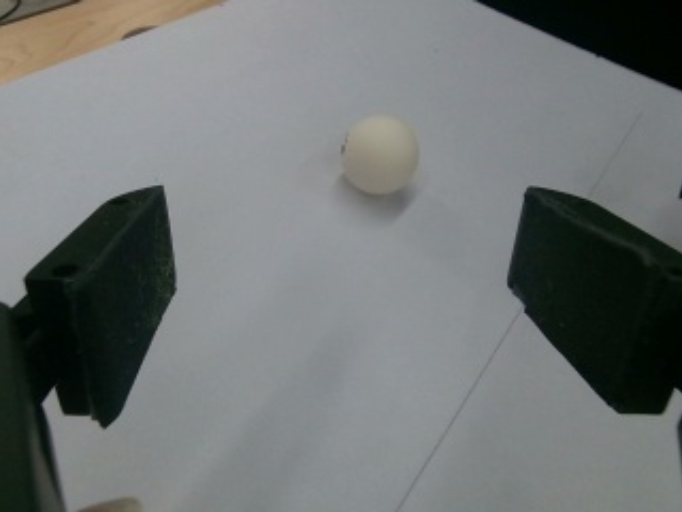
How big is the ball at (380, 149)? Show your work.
Physical size ≈ 3.8 cm
Opposite edges: (380, 116), (380, 195)
Apparent size = 195 - 116 = 79 px
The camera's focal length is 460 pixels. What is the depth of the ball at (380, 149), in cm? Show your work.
Distance from the camera = focal length * physical size / apparent size = 460 * 3.8 / 79 = 22.1 cm
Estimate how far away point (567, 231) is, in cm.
8.7
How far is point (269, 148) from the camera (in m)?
0.260
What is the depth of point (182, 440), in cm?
15.7
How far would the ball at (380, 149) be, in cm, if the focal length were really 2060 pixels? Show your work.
Distance from the camera = focal length * physical size / apparent size = 2060 * 3.8 / 79 = 99.1 cm
